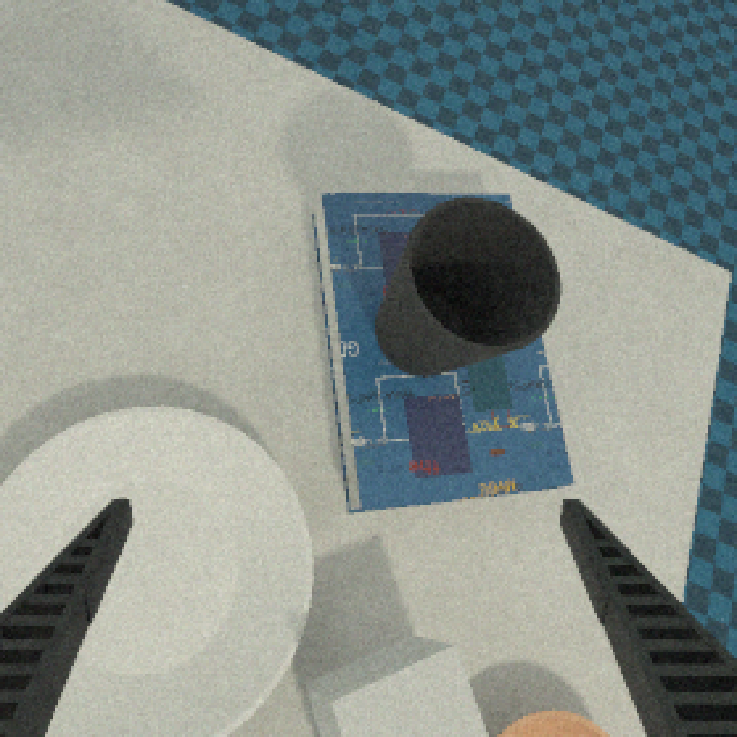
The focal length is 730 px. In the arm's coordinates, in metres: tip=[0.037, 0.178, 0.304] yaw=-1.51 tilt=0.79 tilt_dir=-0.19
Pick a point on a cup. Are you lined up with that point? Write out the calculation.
Cup: pixel (466, 289)
Spot straight below the gripper: (247, 544)
Error right in the image: about 0.107 m
Error up in the image: about 0.132 m
Image right, in the arm's axes = (cos(yaw), sin(yaw)) = (cos(-1.51), sin(-1.51)) = (0.061, -0.998)
Image up, in the arm's axes = (-sin(yaw), cos(yaw)) = (0.998, 0.061)
Move = error right * image right + error up * image up = 0.107 * (0.061, -0.998) + 0.132 * (0.998, 0.061) = (0.138, -0.099) m
New position = tip + move = (0.037, 0.178) + (0.138, -0.099) = (0.175, 0.079) m
Distance to move = sqrt(0.138^2 + (-0.099)^2) = 0.170 m
Lined up (within 0.02 m)? 0.170 >= 0.02, so no
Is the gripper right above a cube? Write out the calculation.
Cube: pixel (400, 701)
Spot straight below the gripper: (247, 544)
Error right in the image: about 0.061 m
Error up in the image: about -0.065 m
Image right, in the arm's axes = (cos(yaw), sin(yaw)) = (cos(-1.51), sin(-1.51)) = (0.061, -0.998)
Image up, in the arm's axes = (-sin(yaw), cos(yaw)) = (0.998, 0.061)
Move = error right * image right + error up * image up = 0.061 * (0.061, -0.998) + (-0.065) * (0.998, 0.061) = (-0.061, -0.065) m
New position = tip + move = (0.037, 0.178) + (-0.061, -0.065) = (-0.024, 0.113) m
Distance to move = sqrt((-0.061)^2 + (-0.065)^2) = 0.089 m
Lined up (within 0.02 m)? 0.089 >= 0.02, so no
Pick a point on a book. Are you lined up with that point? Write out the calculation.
Book: pixel (416, 416)
Spot straight below the gripper: (247, 544)
Error right in the image: about 0.084 m
Error up in the image: about 0.065 m
Image right, in the arm's axes = (cos(yaw), sin(yaw)) = (cos(-1.51), sin(-1.51)) = (0.061, -0.998)
Image up, in the arm's axes = (-sin(yaw), cos(yaw)) = (0.998, 0.061)
Move = error right * image right + error up * image up = 0.084 * (0.061, -0.998) + 0.065 * (0.998, 0.061) = (0.070, -0.080) m
New position = tip + move = (0.037, 0.178) + (0.070, -0.080) = (0.107, 0.098) m
Distance to move = sqrt(0.070^2 + (-0.080)^2) = 0.106 m
Lined up (within 0.02 m)? 0.106 >= 0.02, so no
